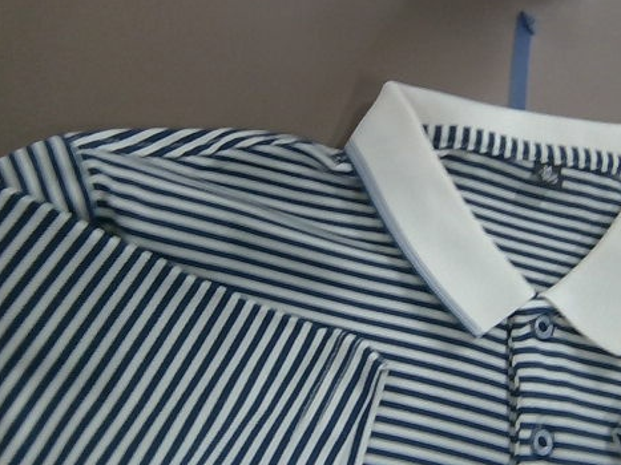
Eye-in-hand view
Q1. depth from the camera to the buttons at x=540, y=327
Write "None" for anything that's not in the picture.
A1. 267 millimetres.

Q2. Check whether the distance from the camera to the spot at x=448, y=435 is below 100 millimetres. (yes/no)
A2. No.

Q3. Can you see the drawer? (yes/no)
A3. No.

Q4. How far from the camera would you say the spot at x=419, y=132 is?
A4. 270 millimetres.

